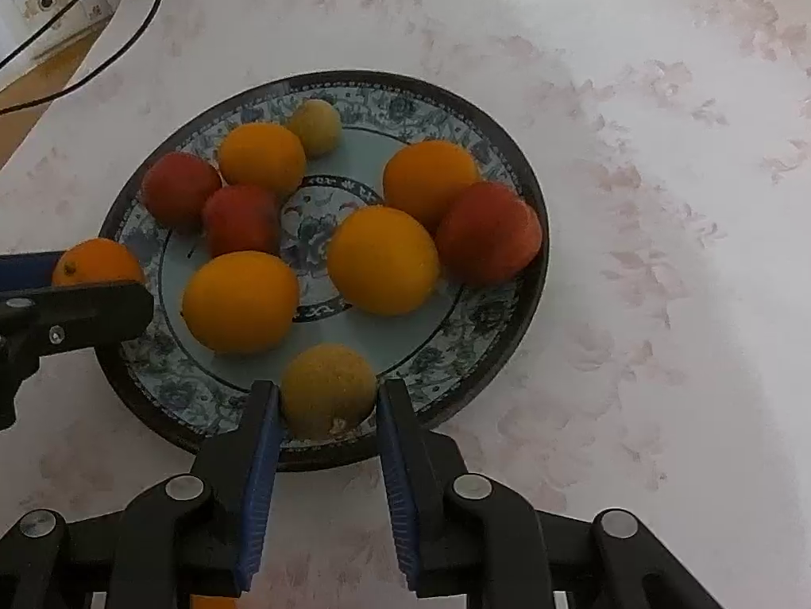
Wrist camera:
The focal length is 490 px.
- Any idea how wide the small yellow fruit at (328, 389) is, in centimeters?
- It measures about 2 cm.
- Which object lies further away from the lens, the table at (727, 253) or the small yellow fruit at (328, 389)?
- I'd go with the table.
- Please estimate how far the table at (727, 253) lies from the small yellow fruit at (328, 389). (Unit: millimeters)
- The distance is about 171 mm.
